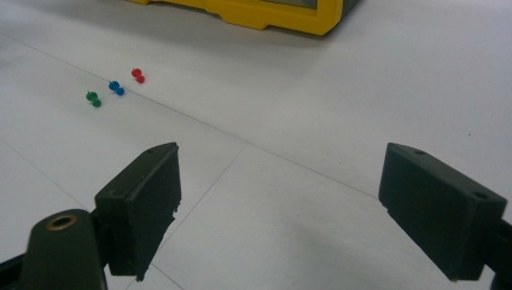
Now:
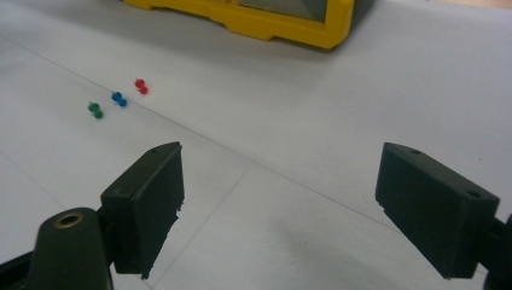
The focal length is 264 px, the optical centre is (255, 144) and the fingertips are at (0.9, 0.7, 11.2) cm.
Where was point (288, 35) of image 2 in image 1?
[281, 23]
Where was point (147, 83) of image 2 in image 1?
[144, 72]
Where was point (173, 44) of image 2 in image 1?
[169, 35]
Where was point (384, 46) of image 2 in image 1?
[377, 31]
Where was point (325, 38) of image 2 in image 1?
[318, 24]
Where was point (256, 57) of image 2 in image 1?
[251, 45]
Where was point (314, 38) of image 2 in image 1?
[307, 24]
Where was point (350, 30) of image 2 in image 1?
[343, 16]
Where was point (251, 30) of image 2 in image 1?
[246, 20]
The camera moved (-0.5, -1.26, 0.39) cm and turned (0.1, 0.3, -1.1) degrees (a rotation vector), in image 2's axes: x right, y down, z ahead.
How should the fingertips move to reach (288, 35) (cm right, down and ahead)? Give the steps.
In image 1: (281, 23)
Lens distortion: small
With the camera's turn undone = (281, 23) rotated by (-0.1, -0.3, 1.1) degrees = (282, 24)
Disparity in y = 24 − 35 = -11 px
Pixels from centre = 24 − 144 = -120 px
Depth = (focal length × move down − pixels from centre × move ahead) ÷ disparity = (264 × (-1.26) − (-120) × 0.39) ÷ (-11) = (-332.64 − (-46.8)) ÷ (-11) = -285.84 ÷ (-11) = 26.0 cm
Right of the camera = (x − centre x) × depth ÷ focal length = (288 − 255) × 26.0 ÷ 264 = 3.2 cm
Down from the camera = (y − centre y) × depth ÷ focal length = (35 − 144) × 26.0 ÷ 264 = -10.7 cm
From the fingertips = (right, down, depth) − fingertips = (3.2, -10.7, 26.0) − (0.9, 0.7, 11.2) = (2.3, -11.4, 14.8) cm
Between the fingers? no
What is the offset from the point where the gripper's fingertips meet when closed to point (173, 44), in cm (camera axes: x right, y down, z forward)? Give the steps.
In image 1: (169, 35)
Lens distortion: small
With the camera's turn undone = (169, 35) rotated by (-0.1, -0.3, 1.1) degrees = (170, 34)
Disparity in y = 34 − 44 = -10 px
Pixels from centre = 34 − 144 = -110 px
Depth = (focal length × move down − pixels from centre × move ahead) ÷ disparity = (264 × (-1.26) − (-110) × 0.39) ÷ (-10) = (-332.64 − (-42.9)) ÷ (-10) = -289.74 ÷ (-10) = 29.0 cm
Right of the camera = (x − centre x) × depth ÷ focal length = (173 − 255) × 29.0 ÷ 264 = -9.0 cm
Down from the camera = (y − centre y) × depth ÷ focal length = (44 − 144) × 29.0 ÷ 264 = -11.0 cm
From the fingertips = (right, down, depth) − fingertips = (-9.0, -11.0, 29.0) − (0.9, 0.7, 11.2) = (-9.9, -11.7, 17.8) cm
Between the fingers? no
